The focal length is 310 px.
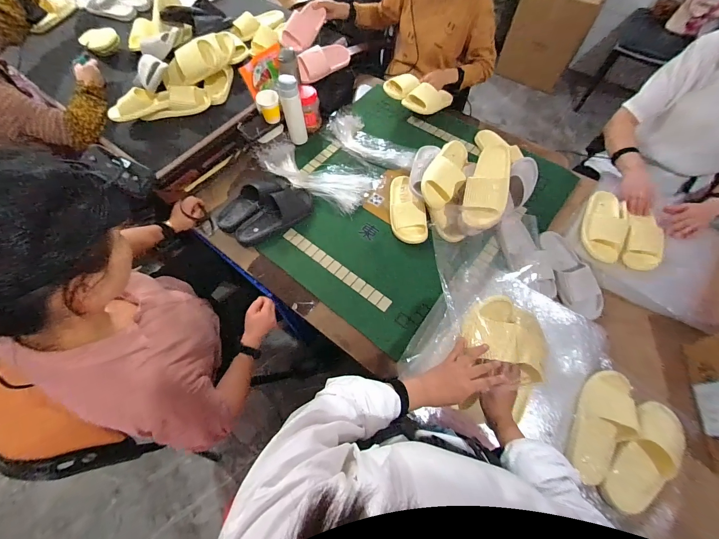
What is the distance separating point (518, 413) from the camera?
623 mm

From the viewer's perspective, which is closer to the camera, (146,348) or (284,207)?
(146,348)

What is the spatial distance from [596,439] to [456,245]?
0.510 metres

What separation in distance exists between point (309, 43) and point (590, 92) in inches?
60.26

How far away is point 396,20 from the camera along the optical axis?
1202mm

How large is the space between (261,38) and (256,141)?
1.374ft

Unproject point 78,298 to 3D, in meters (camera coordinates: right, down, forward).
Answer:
(-0.364, 0.037, 0.405)

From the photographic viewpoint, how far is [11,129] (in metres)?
0.884

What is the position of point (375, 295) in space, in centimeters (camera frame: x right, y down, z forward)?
(4.3, 7.2, 85.0)

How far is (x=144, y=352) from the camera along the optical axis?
558 mm

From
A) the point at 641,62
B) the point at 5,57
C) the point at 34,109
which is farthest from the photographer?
the point at 641,62

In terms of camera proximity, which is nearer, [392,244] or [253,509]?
[253,509]

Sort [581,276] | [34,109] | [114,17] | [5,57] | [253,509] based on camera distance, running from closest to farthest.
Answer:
[253,509] < [581,276] < [34,109] < [5,57] < [114,17]

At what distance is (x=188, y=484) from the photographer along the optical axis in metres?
1.143

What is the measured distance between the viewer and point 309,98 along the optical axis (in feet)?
3.413

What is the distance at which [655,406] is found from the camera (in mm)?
678

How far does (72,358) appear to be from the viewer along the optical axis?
1.542 ft

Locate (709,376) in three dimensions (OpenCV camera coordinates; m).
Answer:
(0.743, 0.227, 0.664)

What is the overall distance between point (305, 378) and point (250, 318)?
0.637 m

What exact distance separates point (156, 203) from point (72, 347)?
0.673 metres

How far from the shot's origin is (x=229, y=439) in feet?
3.915

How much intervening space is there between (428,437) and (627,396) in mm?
531

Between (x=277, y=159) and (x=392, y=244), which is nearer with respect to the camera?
(x=392, y=244)
